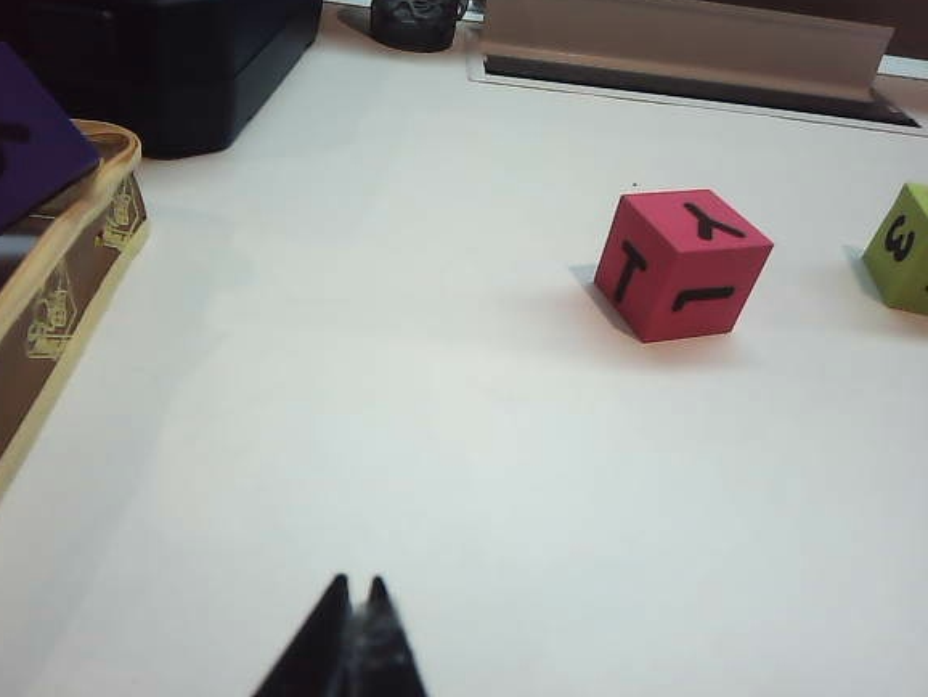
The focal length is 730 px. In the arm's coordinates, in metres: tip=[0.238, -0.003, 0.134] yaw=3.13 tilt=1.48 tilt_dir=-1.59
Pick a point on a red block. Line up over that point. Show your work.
Red block: at (683, 259)
Where the gripper would land: below the picture
Gap right in the picture ≈ 0.121 m
Gap up in the picture ≈ 0.215 m
Picture right, in the arm's axes = (cos(yaw), sin(yaw)) = (cos(3.13), sin(3.13)) = (-1.000, 0.012)
Picture up, in the arm's axes = (-sin(yaw), cos(yaw)) = (-0.012, -1.000)
Move = gap right × picture right + gap up × picture up = 0.121 × (-1.000, 0.012) + 0.215 × (-0.012, -1.000) = (-0.124, -0.214) m
Target = tip + move = (0.238, -0.003) + (-0.124, -0.214) = (0.114, -0.217) m
Distance to move = √((-0.124)² + (-0.214)²) = 0.247 m
Already lined up (within 0.02 m)? 0.247 ≥ 0.02, so no
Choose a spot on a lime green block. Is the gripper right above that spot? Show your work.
Lime green block: at (898, 251)
Where the gripper would land: below the picture
Gap right in the picture ≈ 0.263 m
Gap up in the picture ≈ 0.287 m
Picture right, in the arm's axes = (cos(yaw), sin(yaw)) = (cos(3.13), sin(3.13)) = (-1.000, 0.012)
Picture up, in the arm's axes = (-sin(yaw), cos(yaw)) = (-0.012, -1.000)
Move = gap right × picture right + gap up × picture up = 0.263 × (-1.000, 0.012) + 0.287 × (-0.012, -1.000) = (-0.266, -0.284) m
Target = tip + move = (0.238, -0.003) + (-0.266, -0.284) = (-0.028, -0.287) m
Distance to move = √((-0.266)² + (-0.284)²) = 0.389 m
Lined up (within 0.02 m)? 0.389 ≥ 0.02, so no
